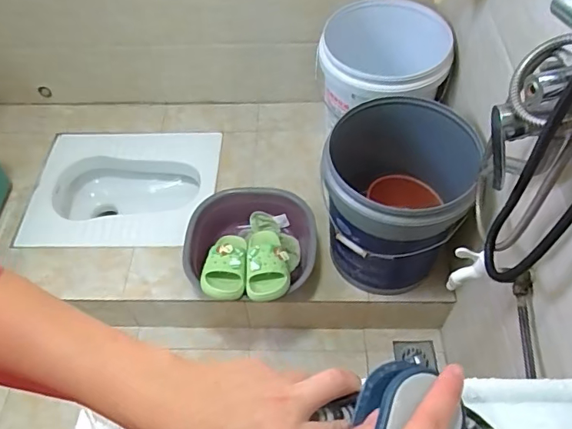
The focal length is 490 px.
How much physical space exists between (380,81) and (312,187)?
0.347 m

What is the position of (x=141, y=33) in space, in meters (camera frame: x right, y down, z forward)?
(-0.399, -0.501, 1.353)

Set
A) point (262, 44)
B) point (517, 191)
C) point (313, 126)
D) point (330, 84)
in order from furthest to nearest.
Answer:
point (313, 126) → point (262, 44) → point (330, 84) → point (517, 191)

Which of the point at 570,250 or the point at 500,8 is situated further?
the point at 500,8

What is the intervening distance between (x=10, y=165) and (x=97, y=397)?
145.3 cm

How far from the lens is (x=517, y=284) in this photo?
2.521 ft

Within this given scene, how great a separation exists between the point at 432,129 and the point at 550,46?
46.0 cm

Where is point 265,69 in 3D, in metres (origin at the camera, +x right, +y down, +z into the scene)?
(-0.060, -0.429, 1.448)

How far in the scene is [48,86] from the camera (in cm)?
152.4

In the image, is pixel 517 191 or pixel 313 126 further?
pixel 313 126

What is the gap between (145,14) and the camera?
4.296 ft

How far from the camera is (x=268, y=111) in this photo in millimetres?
1551

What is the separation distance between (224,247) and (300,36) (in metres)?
0.654

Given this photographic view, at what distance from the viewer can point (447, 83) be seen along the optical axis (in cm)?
111.7

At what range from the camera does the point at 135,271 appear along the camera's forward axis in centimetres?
129.6

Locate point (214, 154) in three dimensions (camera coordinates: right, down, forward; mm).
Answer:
(-218, -183, 1486)

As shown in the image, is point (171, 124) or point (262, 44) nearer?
point (262, 44)

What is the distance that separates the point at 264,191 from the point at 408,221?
0.465 meters

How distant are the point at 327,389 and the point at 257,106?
1321mm

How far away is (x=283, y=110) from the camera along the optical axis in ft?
5.068

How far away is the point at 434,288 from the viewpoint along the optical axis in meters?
1.142

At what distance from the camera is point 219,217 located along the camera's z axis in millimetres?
1275

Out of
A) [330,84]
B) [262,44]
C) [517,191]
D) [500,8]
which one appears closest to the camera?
[517,191]
